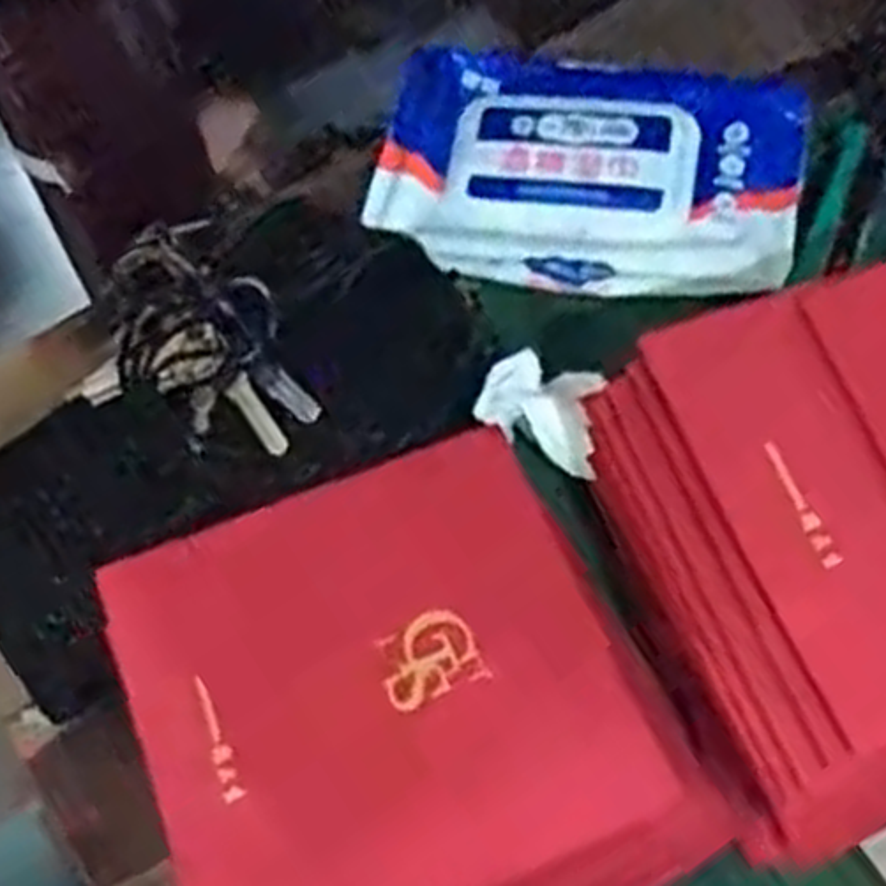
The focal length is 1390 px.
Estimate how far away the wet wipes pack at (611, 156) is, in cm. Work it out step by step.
Edge pixels: (377, 159), (800, 203)
Real size ≈ 16.6 cm
Apparent size = √((800 − 377)² + (203 − 159)²) = 425 px
Depth = focal length × real size ÷ apparent size = 1390 × 16.6 ÷ 425 = 54.3 cm
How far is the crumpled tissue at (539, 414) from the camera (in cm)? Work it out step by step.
Edge pixels: (473, 405), (594, 449)
Real size ≈ 4.5 cm
Apparent size = √((594 − 473)² + (449 − 405)²) = 129 px
Depth = focal length × real size ÷ apparent size = 1390 × 4.5 ÷ 129 = 48.5 cm
